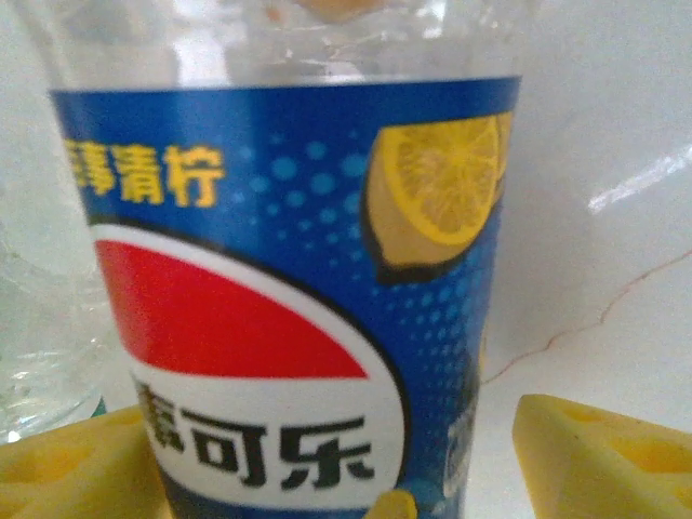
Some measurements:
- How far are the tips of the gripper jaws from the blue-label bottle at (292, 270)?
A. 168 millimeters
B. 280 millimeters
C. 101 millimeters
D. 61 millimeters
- D
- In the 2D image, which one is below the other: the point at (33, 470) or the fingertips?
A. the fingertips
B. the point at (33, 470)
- B
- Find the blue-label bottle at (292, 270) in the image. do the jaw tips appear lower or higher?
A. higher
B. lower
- B
